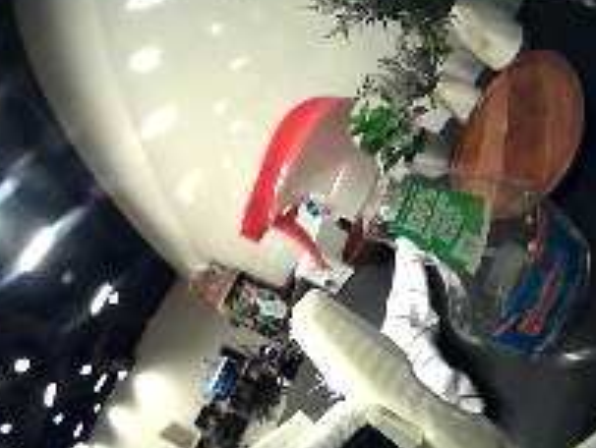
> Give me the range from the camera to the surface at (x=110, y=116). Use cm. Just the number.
142.7
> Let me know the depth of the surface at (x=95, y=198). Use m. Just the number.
2.776
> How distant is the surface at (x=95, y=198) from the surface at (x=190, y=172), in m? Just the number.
2.946
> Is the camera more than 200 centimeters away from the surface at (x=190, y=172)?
No
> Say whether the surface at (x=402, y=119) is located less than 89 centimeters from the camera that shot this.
Yes
